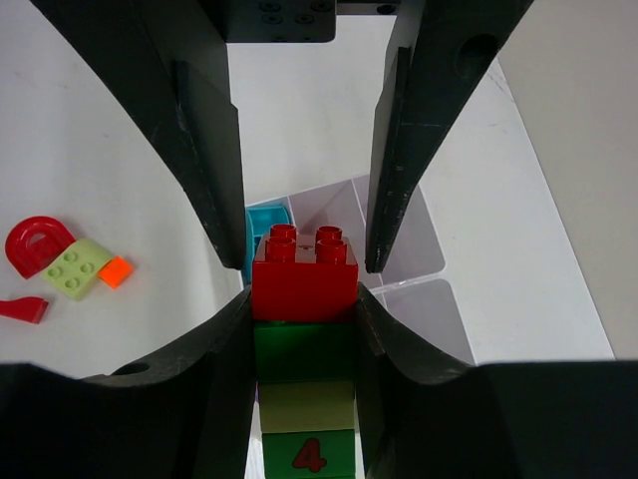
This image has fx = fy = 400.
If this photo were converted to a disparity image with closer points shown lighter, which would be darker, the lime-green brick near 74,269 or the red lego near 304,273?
the lime-green brick

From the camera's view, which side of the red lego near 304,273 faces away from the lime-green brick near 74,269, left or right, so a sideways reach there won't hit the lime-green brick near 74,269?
right

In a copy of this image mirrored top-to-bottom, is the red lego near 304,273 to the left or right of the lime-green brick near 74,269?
right

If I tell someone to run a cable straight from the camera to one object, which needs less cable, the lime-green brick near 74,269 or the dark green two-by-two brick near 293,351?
the dark green two-by-two brick

